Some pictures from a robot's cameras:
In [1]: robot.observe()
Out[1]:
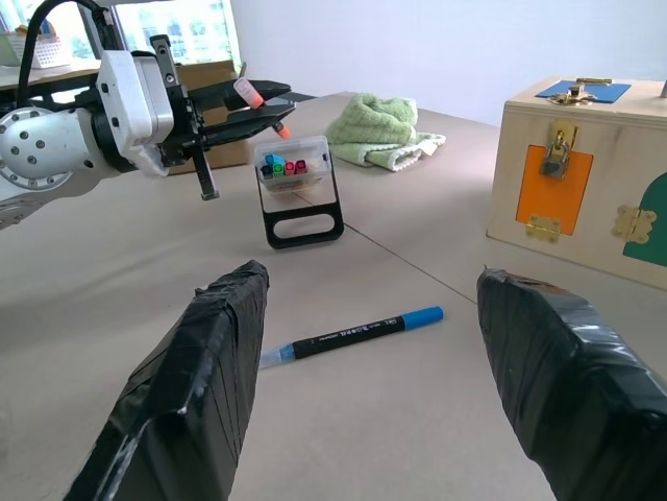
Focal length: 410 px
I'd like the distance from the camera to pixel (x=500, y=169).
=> approx. 349 millimetres
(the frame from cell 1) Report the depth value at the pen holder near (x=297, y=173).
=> approx. 389 millimetres
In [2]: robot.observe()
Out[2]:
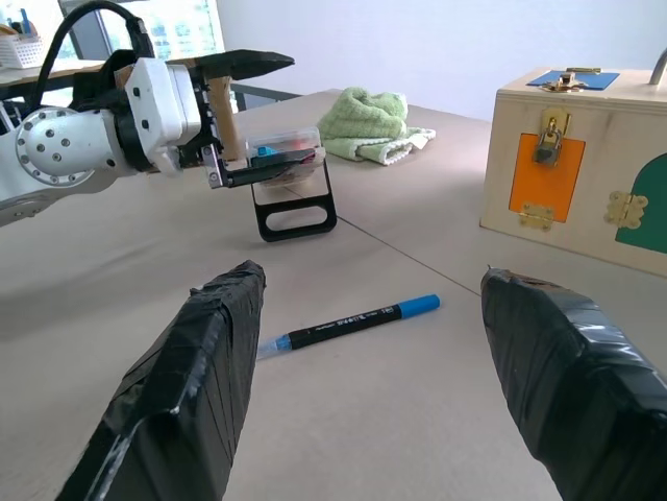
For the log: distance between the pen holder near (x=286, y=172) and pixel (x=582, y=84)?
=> approx. 248 millimetres
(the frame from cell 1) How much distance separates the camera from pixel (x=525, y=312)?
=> approx. 76 millimetres
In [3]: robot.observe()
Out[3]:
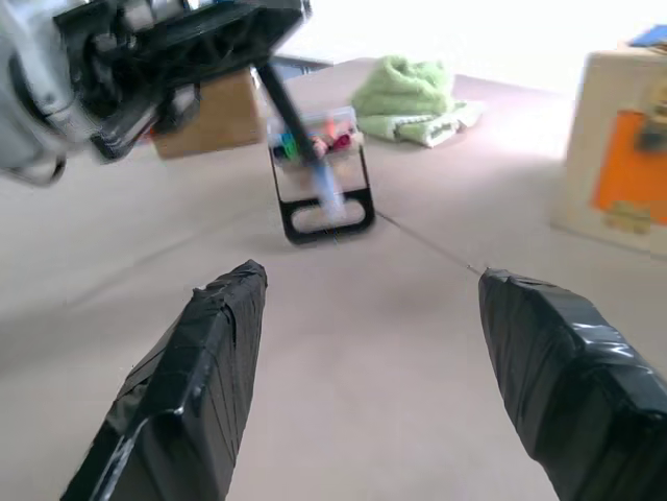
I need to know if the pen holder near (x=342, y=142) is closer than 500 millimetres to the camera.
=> yes
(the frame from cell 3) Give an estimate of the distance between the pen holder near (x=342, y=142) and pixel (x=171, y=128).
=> approx. 155 millimetres
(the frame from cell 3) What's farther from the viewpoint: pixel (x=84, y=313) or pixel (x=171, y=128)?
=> pixel (x=84, y=313)
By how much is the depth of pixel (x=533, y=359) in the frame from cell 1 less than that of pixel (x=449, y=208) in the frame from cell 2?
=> 361 millimetres
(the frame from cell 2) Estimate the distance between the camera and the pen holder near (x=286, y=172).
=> approx. 381 millimetres
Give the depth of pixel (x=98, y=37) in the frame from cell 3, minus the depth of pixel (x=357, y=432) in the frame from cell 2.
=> -61 millimetres
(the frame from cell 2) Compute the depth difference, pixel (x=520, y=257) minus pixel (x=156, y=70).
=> approx. 96 millimetres
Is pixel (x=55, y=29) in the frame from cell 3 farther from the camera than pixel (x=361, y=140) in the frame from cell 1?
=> no
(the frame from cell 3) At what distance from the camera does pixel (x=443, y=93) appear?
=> approx. 468 millimetres
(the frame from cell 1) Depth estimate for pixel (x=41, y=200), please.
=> approx. 290 millimetres
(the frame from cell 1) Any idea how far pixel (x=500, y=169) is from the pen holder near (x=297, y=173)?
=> approx. 180 millimetres
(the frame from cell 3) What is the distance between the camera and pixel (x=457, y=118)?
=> approx. 457 millimetres
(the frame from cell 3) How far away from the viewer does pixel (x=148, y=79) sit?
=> approx. 171 millimetres
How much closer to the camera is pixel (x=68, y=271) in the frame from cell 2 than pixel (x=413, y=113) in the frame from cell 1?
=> 186 millimetres
